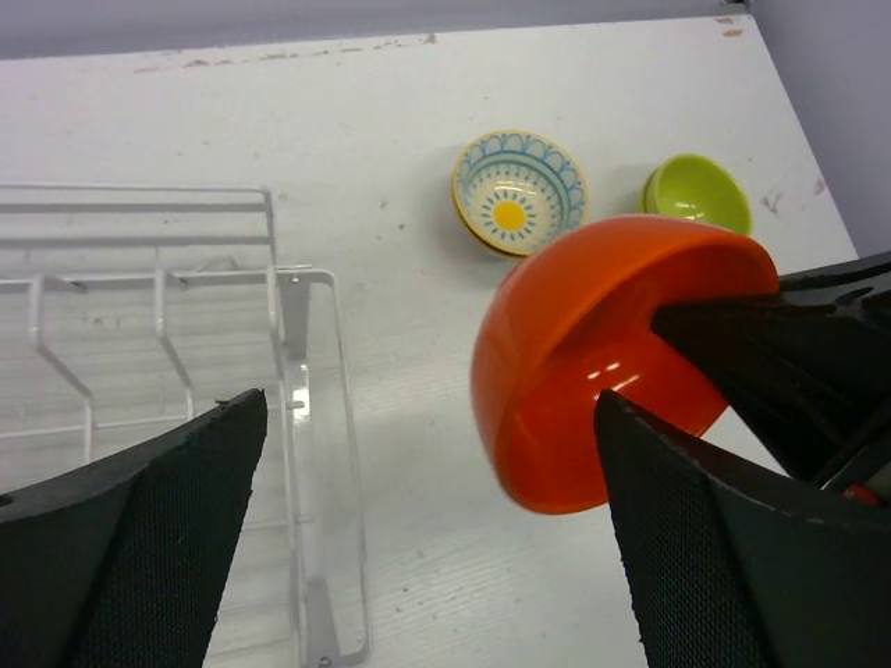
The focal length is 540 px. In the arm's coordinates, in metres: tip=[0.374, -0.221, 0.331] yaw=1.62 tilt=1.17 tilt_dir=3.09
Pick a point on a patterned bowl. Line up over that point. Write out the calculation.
Patterned bowl: pixel (518, 191)
Going straight down, the gripper lands at: (345, 484)
Error right in the image ≈ 0.142 m
Error up in the image ≈ 0.270 m
Image right, in the arm's axes = (cos(yaw), sin(yaw)) = (cos(1.62), sin(1.62)) = (-0.049, 0.999)
Image up, in the arm's axes = (-sin(yaw), cos(yaw)) = (-0.999, -0.049)
Move = error right · image right + error up · image up = 0.142 · (-0.049, 0.999) + 0.270 · (-0.999, -0.049) = (-0.277, 0.129) m
Goal = tip + move = (0.374, -0.221) + (-0.277, 0.129) = (0.097, -0.092) m
Distance to move = √((-0.277)² + 0.129²) = 0.306 m
Lined up already (within 0.02 m)? 0.306 ≥ 0.02, so no
